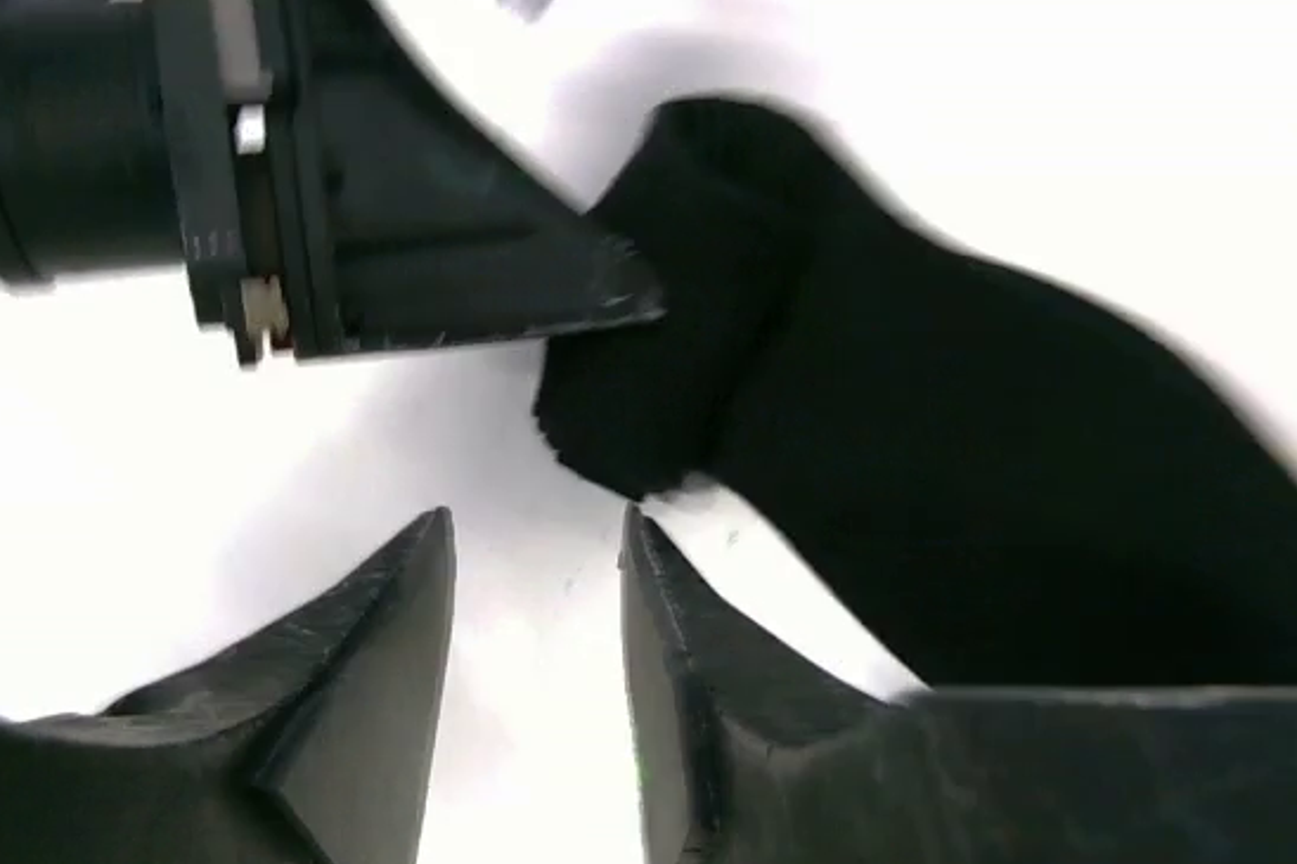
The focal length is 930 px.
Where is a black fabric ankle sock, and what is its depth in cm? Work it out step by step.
Position in the image: (1030, 498)
Edge pixels: (854, 610), (1048, 284)
Size in pixels = sqrt((1048 - 854)^2 + (610 - 284)^2) = 379 px
True size ≈ 8.0 cm
Distance from the camera = focal length * true size / size in pixels = 930 * 8.0 / 379 = 19.6 cm
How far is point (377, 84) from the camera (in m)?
0.192
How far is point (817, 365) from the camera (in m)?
0.218
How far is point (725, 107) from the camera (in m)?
0.234
